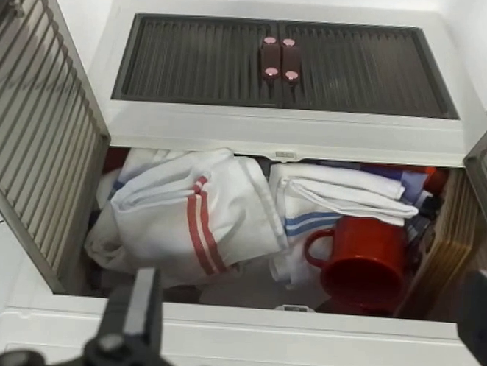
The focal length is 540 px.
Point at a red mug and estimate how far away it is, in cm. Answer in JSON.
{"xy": [363, 260], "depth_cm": 56.6}
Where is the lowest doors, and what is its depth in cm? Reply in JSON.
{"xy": [278, 61], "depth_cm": 64.8}
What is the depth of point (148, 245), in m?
0.573
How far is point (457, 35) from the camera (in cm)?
74.3
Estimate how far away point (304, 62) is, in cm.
65.1
